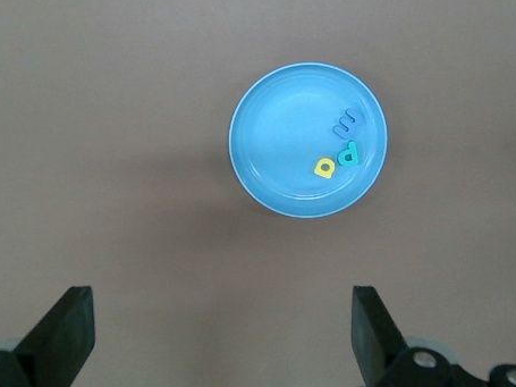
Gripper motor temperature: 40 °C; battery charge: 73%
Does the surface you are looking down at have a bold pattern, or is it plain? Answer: It is plain, with no bold pattern.
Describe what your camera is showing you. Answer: A round blue plate holding a few small colourful letter-shaped pieces sits on a plain brownish-grey surface, with two dark gripper fingers at the bottom of the view.
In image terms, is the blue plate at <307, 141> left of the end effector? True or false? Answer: False
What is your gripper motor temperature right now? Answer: 40 °C
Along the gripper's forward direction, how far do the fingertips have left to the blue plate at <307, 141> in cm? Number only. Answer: 40.4
